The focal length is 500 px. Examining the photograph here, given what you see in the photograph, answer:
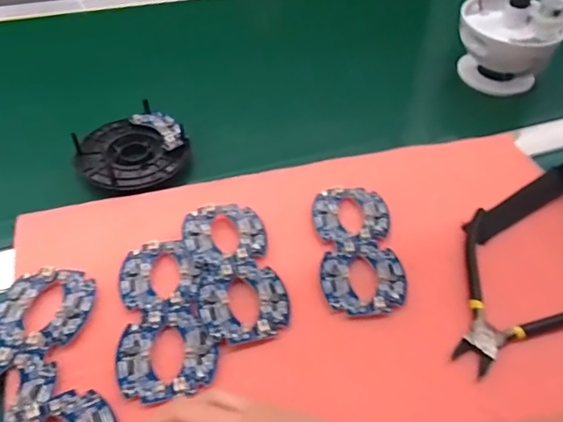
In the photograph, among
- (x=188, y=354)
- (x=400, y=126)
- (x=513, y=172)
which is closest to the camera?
(x=188, y=354)

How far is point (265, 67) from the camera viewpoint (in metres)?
1.250

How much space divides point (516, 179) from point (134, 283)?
360 mm

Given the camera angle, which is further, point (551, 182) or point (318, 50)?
point (318, 50)

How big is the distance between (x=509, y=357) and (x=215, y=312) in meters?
0.210

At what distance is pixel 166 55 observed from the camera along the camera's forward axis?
4.129 feet

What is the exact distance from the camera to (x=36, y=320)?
14.15 inches

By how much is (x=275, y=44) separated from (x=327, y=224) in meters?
0.897

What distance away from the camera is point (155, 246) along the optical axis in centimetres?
40.3

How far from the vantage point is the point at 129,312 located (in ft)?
1.201

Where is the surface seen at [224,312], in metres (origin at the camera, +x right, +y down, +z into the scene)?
(-0.040, 0.073, 0.362)

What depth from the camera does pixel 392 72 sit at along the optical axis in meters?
1.122

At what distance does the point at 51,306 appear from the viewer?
0.366 m

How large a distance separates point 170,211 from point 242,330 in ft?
0.449

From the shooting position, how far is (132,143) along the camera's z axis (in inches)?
19.62

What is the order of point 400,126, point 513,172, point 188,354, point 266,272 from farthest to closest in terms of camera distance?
point 400,126, point 513,172, point 266,272, point 188,354

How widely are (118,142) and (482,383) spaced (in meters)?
0.384

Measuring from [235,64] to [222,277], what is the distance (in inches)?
38.32

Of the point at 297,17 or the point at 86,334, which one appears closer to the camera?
the point at 86,334

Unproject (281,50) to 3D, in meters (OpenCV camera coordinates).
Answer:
(0.001, -0.391, 1.223)

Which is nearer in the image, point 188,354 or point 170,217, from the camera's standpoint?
point 188,354

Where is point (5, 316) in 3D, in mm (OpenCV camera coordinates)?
(-192, 73, 363)

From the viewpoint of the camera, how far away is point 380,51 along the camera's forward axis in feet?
3.683
